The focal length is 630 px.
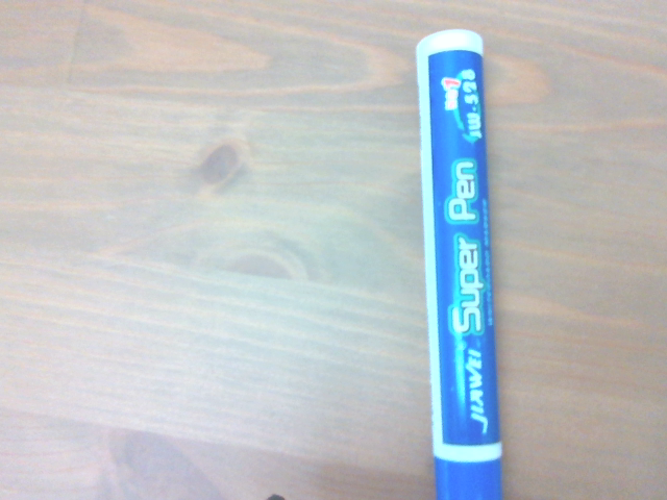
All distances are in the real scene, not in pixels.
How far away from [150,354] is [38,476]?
45 millimetres

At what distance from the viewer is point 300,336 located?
0.173m

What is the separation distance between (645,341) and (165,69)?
0.502ft

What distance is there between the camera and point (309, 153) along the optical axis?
0.180 meters

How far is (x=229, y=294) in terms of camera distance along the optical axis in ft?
0.578

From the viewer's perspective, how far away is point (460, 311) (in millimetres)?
158

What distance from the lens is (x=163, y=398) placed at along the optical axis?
17.4cm

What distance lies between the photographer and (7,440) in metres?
0.177

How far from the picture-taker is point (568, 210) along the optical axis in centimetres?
17.2

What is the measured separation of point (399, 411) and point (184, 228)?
7.8 centimetres

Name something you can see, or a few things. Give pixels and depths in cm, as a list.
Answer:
- marker [461,282]: 15.9 cm

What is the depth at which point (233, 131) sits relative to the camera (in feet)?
0.599

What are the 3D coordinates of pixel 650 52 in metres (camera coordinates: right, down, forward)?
(0.087, -0.053, 0.176)

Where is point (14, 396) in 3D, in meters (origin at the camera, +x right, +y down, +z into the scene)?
(-0.090, 0.043, 0.178)

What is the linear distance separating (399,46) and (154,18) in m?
0.073
